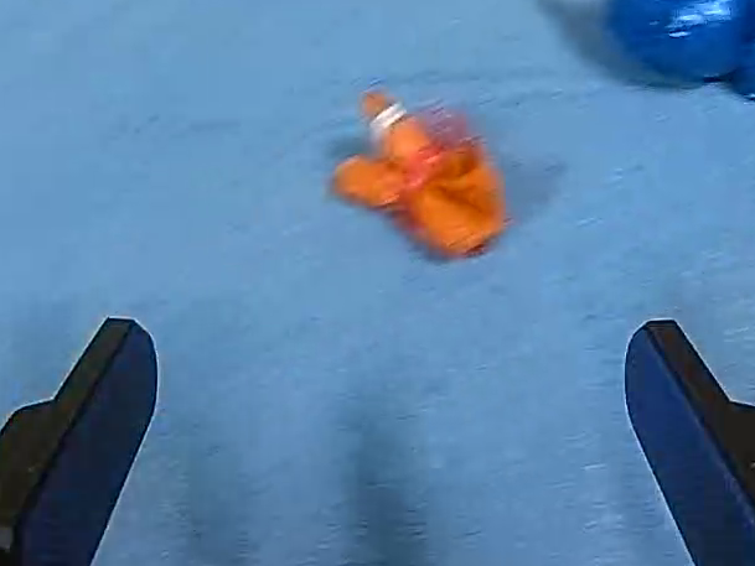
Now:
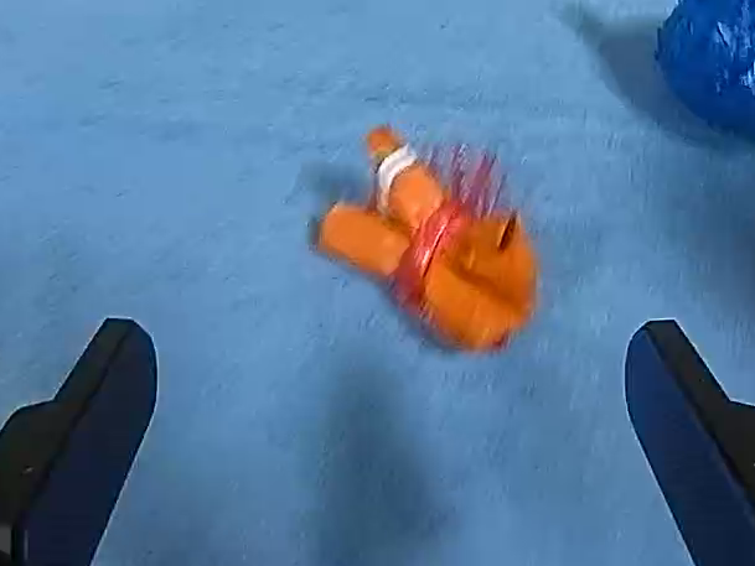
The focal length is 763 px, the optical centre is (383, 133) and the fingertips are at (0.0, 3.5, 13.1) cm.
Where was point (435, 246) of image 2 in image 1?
[424, 176]
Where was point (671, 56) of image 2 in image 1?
[616, 19]
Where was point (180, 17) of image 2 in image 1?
[210, 40]
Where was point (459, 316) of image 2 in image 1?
[446, 230]
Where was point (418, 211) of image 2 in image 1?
[409, 150]
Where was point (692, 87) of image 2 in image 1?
[634, 41]
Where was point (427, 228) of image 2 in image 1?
[417, 162]
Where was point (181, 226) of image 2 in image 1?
[224, 194]
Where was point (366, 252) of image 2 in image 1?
[370, 189]
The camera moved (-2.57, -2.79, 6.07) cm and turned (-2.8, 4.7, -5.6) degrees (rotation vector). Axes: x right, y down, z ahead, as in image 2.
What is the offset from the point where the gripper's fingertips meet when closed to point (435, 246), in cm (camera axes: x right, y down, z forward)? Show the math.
Match in image 1: (424, 176)
Lens distortion: small
Without the rotation = (424, 176) rotated by (2.8, -4.7, 5.6) degrees = (359, 139)
Disparity in y = 139 - 246 = -107 px
Pixels from centre = 139 - 133 = 6 px
Depth = (focal length × move down - pixels from centre × move ahead) / disparity = (763 × (-2.79) - 6 × 6.07) / (-107) = (-2128.77 - 36.42) / (-107) = -2165.19 / (-107) = 20.2 cm
Right of the camera = (x - centre x) × depth / focal length = (435 - 383) × 20.2 / 763 = 1.4 cm
Down from the camera = (y - centre y) × depth / focal length = (246 - 133) × 20.2 / 763 = 3.0 cm
From the fingertips = (right, down, depth) - fingertips = (1.4, 3.0, 20.2) - (0.0, 3.5, 13.1) = (1.4, -0.5, 7.1) cm
Between the fingers? no
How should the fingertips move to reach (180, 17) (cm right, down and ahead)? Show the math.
Match in image 1: (210, 40)
Lens distortion: small
Without the rotation = (210, 40) rotated by (2.8, -4.7, 5.6) degrees = (153, -21)
Disparity in y = -21 - 17 = -38 px
Pixels from centre = -21 - 133 = -154 px
Depth = (focal length × move down - pixels from centre × move ahead) / disparity = (763 × (-2.79) - (-154) × 6.07) / (-38) = (-2128.77 - (-934.78)) / (-38) = -1193.99 / (-38) = 31.4 cm
Right of the camera ≈ -8.6 cm
Down from the camera ≈ -4.9 cm
From the fingertips = (right, down, depth) - fingertips = (-8.6, -4.9, 31.4) - (0.0, 3.5, 13.1) = (-8.6, -8.4, 18.3) cm
Between the fingers? no
